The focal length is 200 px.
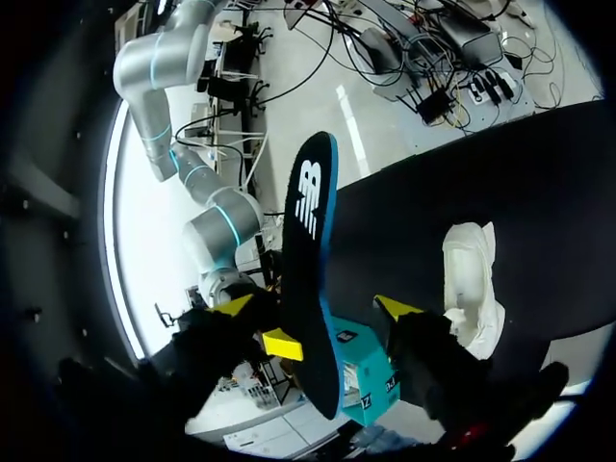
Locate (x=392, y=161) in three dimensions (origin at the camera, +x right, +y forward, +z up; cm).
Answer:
(52.3, 121.0, 43.0)

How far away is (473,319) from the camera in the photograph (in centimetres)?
22.2

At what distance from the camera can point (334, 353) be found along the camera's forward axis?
0.116 m

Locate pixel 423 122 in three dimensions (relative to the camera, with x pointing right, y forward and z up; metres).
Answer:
(0.614, 0.887, 0.573)

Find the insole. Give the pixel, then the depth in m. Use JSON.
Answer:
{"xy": [308, 249], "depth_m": 0.139}

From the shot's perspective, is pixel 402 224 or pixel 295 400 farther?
pixel 295 400

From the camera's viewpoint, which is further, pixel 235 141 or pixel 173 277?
pixel 235 141

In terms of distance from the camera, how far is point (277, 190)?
2622mm

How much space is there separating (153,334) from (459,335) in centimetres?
355.1

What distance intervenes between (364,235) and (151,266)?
304.3 centimetres

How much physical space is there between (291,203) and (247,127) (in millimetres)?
3747

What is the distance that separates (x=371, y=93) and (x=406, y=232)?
1292mm

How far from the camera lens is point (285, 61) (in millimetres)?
2025

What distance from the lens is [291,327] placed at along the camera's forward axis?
0.540 feet

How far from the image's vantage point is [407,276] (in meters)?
0.413

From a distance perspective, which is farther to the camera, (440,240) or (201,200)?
(201,200)

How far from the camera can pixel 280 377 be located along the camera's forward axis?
310.0 centimetres

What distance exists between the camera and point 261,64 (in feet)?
8.628
